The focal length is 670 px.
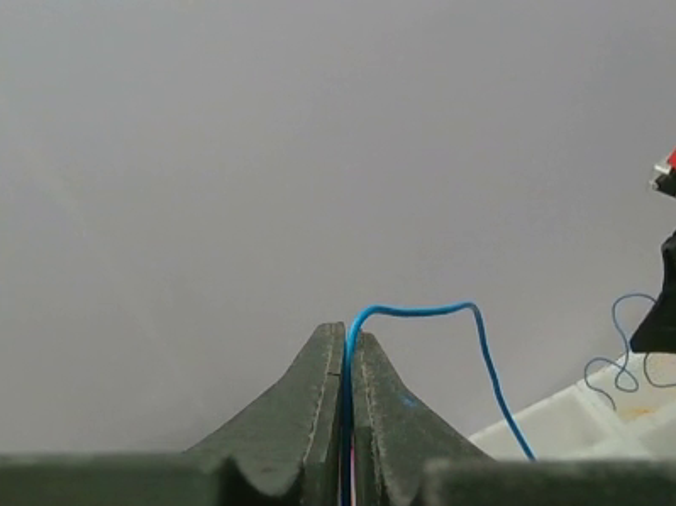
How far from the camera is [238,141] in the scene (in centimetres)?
72.7

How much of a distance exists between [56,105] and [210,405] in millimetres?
356

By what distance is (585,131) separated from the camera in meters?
0.882

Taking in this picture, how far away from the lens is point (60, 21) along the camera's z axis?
654mm

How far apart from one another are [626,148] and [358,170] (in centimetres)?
39.9

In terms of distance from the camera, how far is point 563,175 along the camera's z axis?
878 mm

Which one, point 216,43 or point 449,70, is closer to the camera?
point 216,43

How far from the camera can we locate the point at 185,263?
72.3 centimetres

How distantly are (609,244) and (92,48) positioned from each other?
699 millimetres

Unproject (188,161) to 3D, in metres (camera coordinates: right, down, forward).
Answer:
(-0.158, -0.097, 0.712)

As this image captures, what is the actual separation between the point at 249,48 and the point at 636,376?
58.0 cm

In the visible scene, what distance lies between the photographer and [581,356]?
0.923 metres

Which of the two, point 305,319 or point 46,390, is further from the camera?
point 305,319

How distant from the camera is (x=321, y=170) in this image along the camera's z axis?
763 millimetres

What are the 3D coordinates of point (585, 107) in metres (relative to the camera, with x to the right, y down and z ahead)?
(0.330, -0.194, 0.877)

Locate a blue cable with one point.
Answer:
(422, 312)

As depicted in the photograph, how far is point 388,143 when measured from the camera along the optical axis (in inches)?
31.01

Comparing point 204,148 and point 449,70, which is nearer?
point 204,148
